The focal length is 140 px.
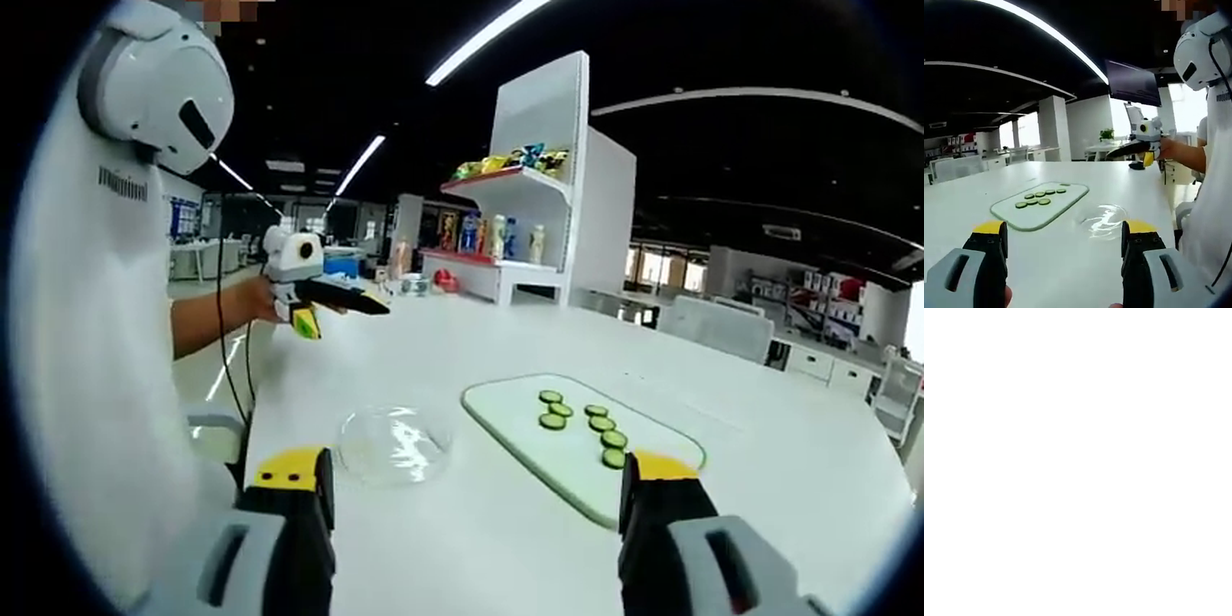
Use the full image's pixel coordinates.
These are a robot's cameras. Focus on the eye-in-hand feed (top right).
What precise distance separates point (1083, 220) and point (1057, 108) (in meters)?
4.807

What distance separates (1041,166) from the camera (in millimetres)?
975

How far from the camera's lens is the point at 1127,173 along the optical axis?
0.589 meters

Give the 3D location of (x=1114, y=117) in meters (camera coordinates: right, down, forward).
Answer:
(1.379, -1.376, 4.850)

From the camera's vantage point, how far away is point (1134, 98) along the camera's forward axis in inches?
36.23

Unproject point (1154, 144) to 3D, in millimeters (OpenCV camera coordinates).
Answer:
(228, -28, 360)

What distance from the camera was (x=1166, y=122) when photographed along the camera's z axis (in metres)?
3.914

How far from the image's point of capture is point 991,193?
436mm

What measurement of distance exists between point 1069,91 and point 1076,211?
4919mm

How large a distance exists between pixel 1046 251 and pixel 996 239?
146 mm

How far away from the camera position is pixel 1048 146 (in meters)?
4.845

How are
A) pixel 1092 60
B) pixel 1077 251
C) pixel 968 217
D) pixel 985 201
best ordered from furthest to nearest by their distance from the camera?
1. pixel 1092 60
2. pixel 985 201
3. pixel 968 217
4. pixel 1077 251

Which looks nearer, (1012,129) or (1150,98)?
(1150,98)

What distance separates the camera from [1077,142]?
571.0 cm

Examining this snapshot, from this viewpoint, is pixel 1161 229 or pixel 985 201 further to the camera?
pixel 985 201

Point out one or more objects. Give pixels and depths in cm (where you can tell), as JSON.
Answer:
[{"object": "white table", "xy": [951, 211]}, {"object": "cutting board", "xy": [1010, 211], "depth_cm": 29.3}]

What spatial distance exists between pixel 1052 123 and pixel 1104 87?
7.830ft

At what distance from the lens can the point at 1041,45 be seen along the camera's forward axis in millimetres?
2027
